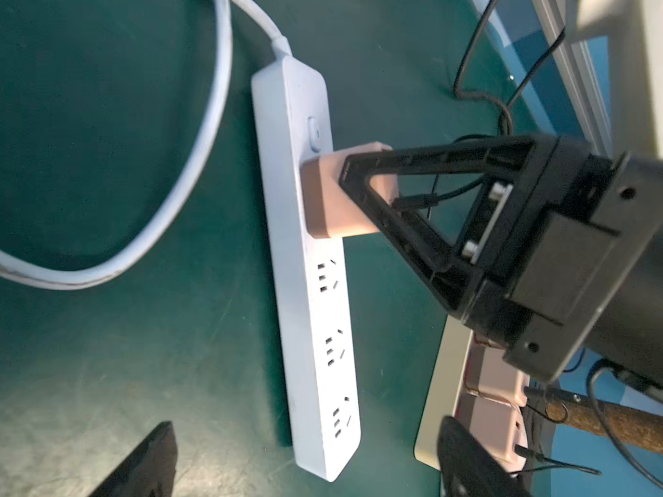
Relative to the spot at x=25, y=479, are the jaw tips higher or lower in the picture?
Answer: The jaw tips are higher in the picture.
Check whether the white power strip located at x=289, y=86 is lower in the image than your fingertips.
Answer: No.
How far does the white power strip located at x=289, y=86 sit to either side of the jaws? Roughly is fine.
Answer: 1 cm left or so.
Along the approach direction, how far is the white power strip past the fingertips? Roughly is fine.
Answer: Around 13 cm forward.
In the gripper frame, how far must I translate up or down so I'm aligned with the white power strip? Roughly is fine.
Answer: Nudge it 8 cm up.
